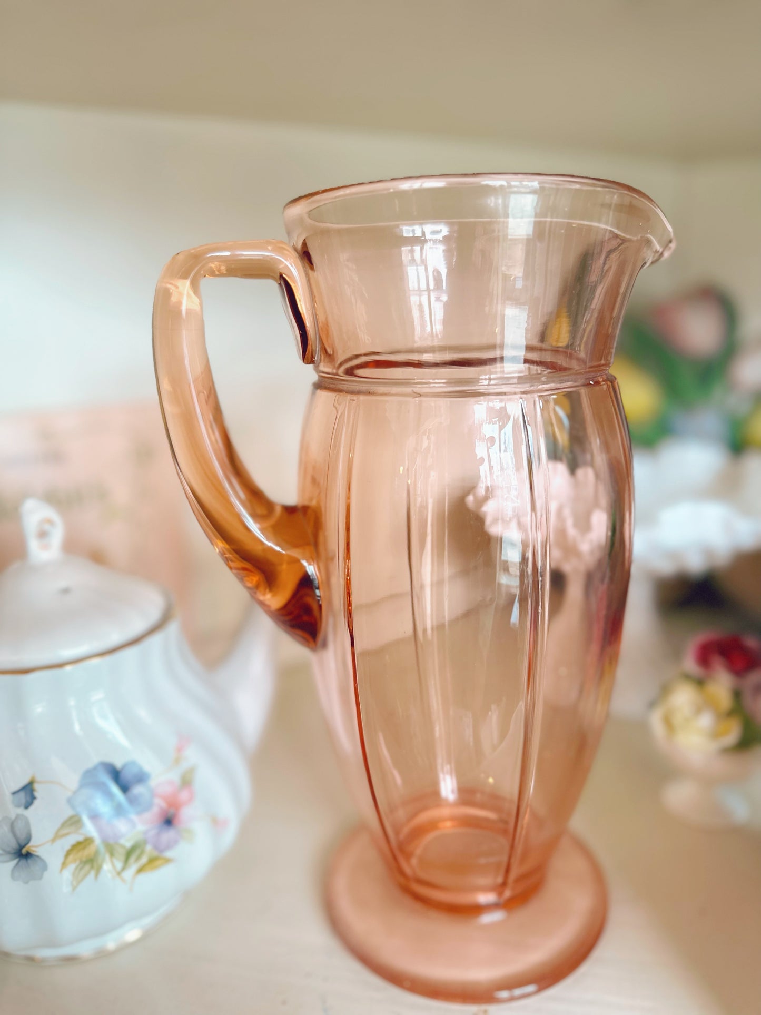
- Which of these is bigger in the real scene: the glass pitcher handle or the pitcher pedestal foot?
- the glass pitcher handle
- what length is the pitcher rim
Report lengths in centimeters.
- 10.0 cm
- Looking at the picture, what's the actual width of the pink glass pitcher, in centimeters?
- 12.0 cm
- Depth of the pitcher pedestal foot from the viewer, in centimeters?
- 36.5 cm
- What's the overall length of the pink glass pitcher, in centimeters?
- 24.1 cm
